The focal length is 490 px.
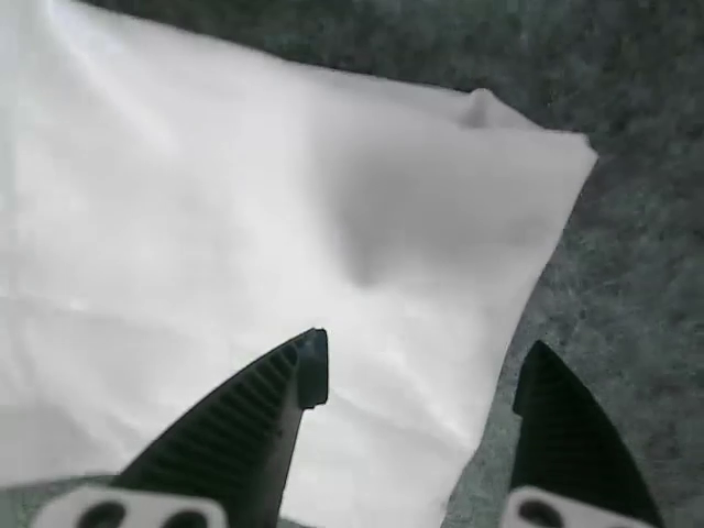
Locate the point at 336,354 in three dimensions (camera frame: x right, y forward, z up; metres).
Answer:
(-0.010, 0.179, -0.033)

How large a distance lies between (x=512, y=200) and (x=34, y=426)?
0.657ft

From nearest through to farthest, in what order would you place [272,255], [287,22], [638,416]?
1. [287,22]
2. [272,255]
3. [638,416]

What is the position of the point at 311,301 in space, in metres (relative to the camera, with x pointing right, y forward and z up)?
(-0.018, 0.170, -0.013)

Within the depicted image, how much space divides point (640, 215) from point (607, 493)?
0.340 feet

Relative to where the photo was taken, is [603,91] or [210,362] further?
[210,362]

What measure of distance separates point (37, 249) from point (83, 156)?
37mm

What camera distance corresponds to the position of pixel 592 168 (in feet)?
0.488

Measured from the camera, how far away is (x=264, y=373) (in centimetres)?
11.1

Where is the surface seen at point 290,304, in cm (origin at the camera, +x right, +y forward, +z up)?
(-2.5, 17.1, -1.4)

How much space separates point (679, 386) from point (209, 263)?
174 millimetres

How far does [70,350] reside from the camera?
0.181 m

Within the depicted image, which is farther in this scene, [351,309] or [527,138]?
[351,309]

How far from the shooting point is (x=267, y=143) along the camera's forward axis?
0.486ft

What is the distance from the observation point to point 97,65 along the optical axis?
14.1 cm

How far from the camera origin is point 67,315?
0.175 metres

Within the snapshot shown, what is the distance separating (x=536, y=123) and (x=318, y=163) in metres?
0.065

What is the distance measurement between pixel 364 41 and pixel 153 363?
13.3 cm

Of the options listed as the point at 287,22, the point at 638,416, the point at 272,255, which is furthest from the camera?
the point at 638,416

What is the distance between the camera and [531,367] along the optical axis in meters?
0.114

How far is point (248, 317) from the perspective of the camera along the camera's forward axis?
174 mm

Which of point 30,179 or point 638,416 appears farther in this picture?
point 638,416

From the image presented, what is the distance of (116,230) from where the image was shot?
0.161 meters
